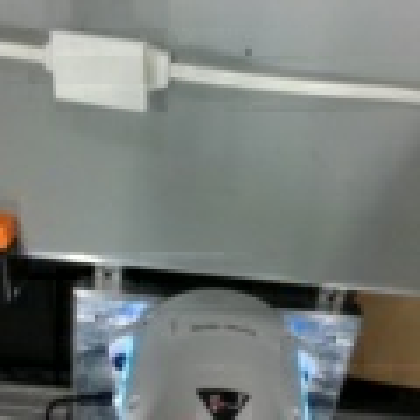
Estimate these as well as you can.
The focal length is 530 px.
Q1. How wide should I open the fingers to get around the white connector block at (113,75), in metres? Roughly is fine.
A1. 0.03

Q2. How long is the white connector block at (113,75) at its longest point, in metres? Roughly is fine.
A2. 0.05

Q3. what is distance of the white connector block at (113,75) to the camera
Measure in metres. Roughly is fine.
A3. 0.24

